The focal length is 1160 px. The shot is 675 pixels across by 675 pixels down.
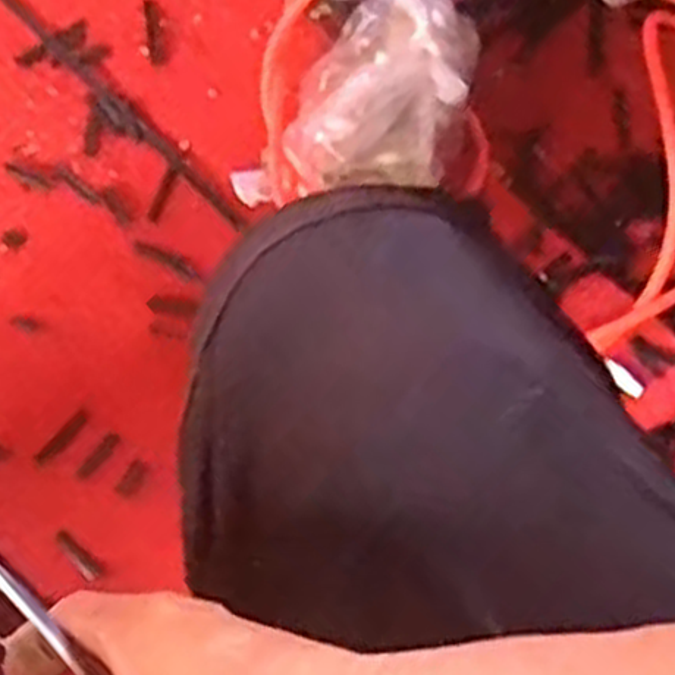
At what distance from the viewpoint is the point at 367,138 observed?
817 mm

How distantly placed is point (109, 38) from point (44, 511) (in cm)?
38.0

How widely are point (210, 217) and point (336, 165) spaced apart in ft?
0.373

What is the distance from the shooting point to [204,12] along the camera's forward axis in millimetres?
935

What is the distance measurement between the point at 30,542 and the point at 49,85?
366mm

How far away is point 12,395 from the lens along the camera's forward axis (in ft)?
2.783

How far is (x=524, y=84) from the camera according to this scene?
0.922m

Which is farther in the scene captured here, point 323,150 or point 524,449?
point 323,150

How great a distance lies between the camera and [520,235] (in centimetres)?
88.9

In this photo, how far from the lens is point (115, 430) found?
2.754 feet

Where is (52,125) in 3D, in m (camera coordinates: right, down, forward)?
(-0.226, -0.168, 0.914)

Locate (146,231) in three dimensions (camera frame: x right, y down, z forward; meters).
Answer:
(-0.147, -0.081, 0.885)

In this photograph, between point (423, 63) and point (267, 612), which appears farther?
point (423, 63)

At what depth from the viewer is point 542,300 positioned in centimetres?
41.2

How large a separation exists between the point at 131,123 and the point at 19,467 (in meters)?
0.280

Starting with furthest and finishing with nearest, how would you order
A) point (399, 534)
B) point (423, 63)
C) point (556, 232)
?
point (556, 232)
point (423, 63)
point (399, 534)

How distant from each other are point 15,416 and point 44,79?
0.279 m

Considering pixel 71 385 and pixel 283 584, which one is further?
pixel 71 385

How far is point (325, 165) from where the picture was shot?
2.708ft

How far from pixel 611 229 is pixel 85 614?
2.018 feet

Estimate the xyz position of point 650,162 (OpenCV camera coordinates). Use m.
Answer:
(0.235, -0.131, 0.882)

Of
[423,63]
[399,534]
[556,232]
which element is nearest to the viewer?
[399,534]

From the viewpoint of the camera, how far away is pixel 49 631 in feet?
1.153
